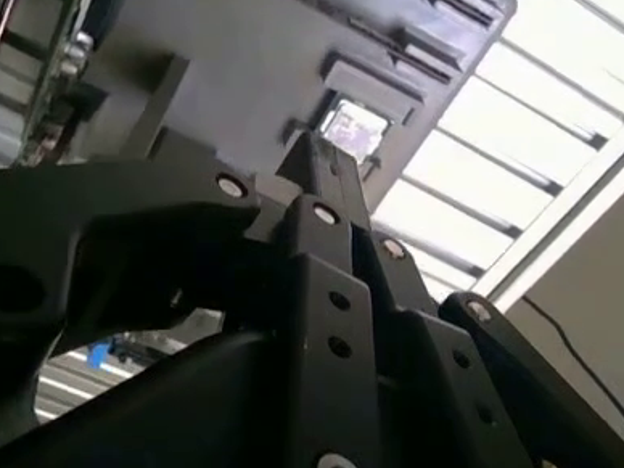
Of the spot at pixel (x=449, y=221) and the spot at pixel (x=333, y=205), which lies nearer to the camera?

spot at pixel (x=333, y=205)

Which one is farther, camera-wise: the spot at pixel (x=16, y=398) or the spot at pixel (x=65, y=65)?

spot at pixel (x=65, y=65)

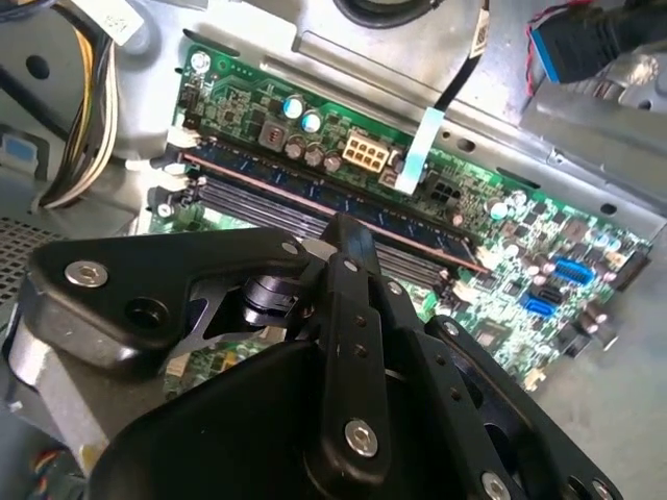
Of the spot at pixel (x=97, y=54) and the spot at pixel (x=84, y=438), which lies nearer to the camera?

spot at pixel (x=84, y=438)

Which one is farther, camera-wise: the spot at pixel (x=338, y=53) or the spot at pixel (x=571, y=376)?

spot at pixel (x=571, y=376)

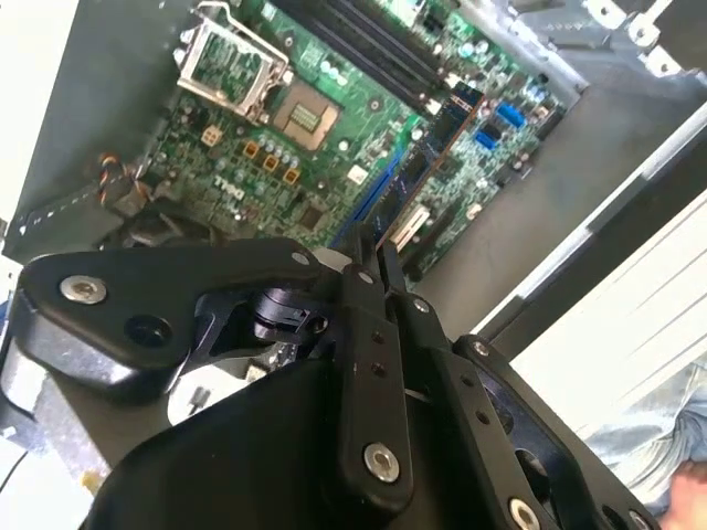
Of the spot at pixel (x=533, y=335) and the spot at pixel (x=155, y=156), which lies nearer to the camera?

spot at pixel (x=533, y=335)

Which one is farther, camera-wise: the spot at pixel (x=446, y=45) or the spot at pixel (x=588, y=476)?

spot at pixel (x=446, y=45)

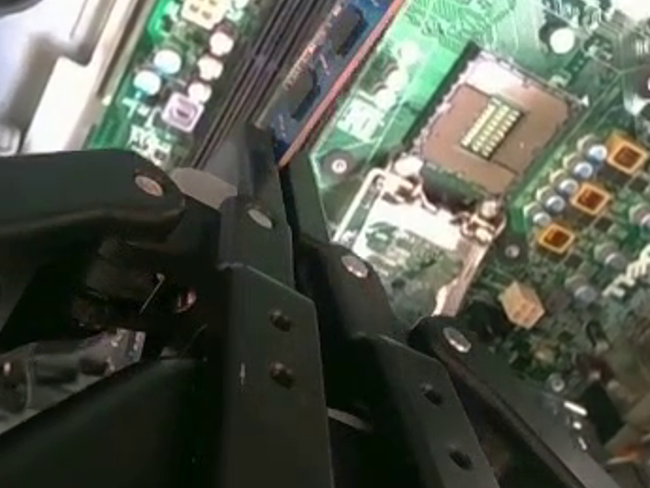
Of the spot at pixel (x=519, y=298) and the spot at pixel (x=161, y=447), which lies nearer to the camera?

spot at pixel (x=161, y=447)

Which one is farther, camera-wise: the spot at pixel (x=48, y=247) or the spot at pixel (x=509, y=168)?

spot at pixel (x=509, y=168)

